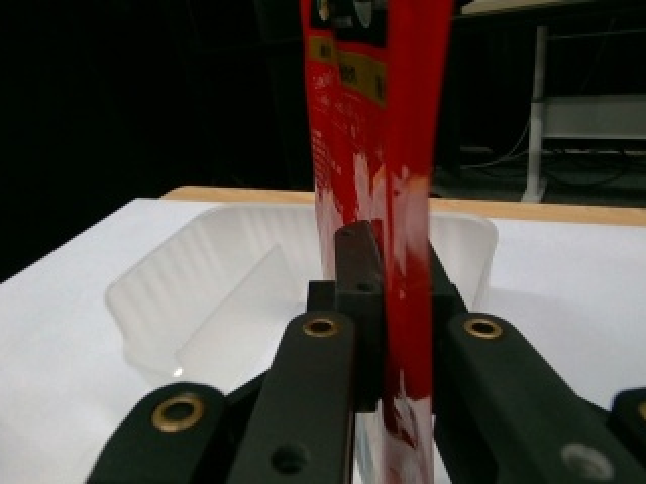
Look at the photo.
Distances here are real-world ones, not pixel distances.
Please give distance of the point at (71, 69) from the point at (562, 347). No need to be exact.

~1.28 m

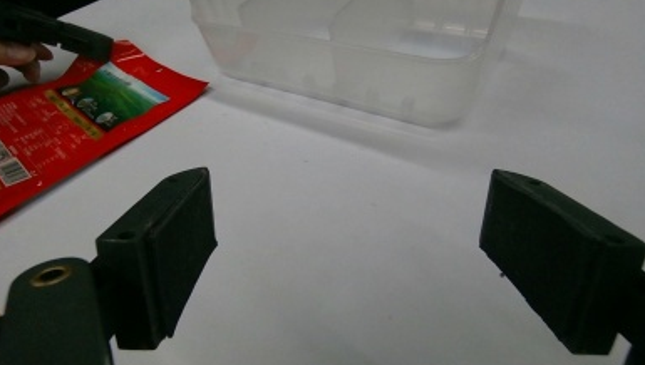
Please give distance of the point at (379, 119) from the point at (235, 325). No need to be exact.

~0.15 m

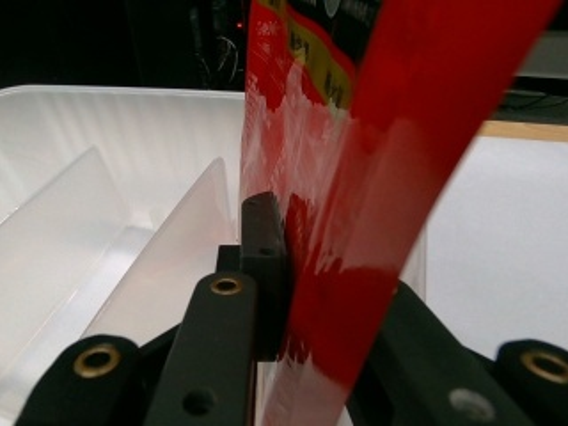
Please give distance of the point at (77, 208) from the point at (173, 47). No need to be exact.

~1.29 m

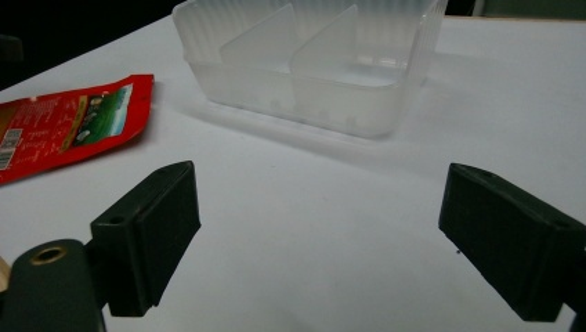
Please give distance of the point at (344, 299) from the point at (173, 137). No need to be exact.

~0.22 m

